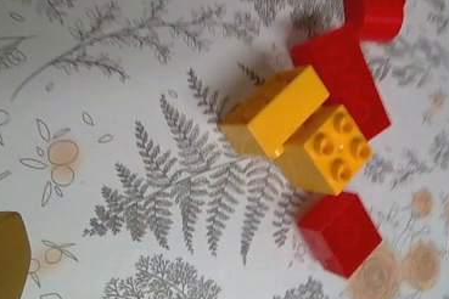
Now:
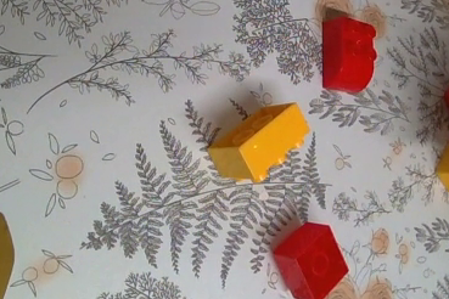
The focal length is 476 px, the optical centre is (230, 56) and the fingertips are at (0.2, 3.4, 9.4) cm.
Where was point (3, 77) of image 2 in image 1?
out of view
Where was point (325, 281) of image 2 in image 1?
[355, 253]
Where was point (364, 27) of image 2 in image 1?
out of view
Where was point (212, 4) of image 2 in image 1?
out of view
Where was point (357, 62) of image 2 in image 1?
[383, 9]
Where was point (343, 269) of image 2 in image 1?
[376, 239]
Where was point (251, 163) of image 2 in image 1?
[263, 139]
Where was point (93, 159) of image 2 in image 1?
[88, 142]
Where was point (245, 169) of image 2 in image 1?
[257, 146]
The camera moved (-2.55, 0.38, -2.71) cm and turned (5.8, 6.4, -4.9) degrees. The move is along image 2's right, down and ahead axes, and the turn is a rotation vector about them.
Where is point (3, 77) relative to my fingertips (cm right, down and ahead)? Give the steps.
Same point in image 1: out of view, so can't triangulate
Depth ≈ 21.2 cm
Right of the camera = (x − centre x) × depth / focal length = (3 − 230) × 21.2 / 476 = -10.1 cm
Down from the camera = (y − centre y) × depth / focal length = (77 − 56) × 21.2 / 476 = 0.9 cm
From the fingertips = (right, down, depth) − fingertips = (-10.1, 0.9, 21.2) − (0.2, 3.4, 9.4) = (-10.3, -2.5, 11.8) cm
Would closing now pinch that exact spot? no
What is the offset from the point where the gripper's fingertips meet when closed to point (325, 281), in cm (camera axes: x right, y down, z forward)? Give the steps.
Same point in image 1: (355, 253)
Lens distortion: small
Without the rotation = (355, 253) rotated by (-5.8, -6.4, 4.9) degrees = (285, 315)
Disparity in x = 285 − 325 = -40 px
Pixels from centre = 285 − 230 = 55 px
Depth = (focal length × move right − pixels from centre × move ahead) / disparity = (476 × (-2.55) − 55 × (-2.71)) / (-40) = (-1213.8 − (-149.05)) / (-40) = -1064.75 / (-40) = 26.6 cm
Right of the camera = (x − centre x) × depth / focal length = (325 − 230) × 26.6 / 476 = 5.3 cm
Down from the camera = (y − centre y) × depth / focal length = (281 − 56) × 26.6 / 476 = 12.6 cm
From the fingertips = (right, down, depth) − fingertips = (5.3, 12.6, 26.6) − (0.2, 3.4, 9.4) = (5.1, 9.2, 17.2) cm
Would closing now pinch that exact spot? no
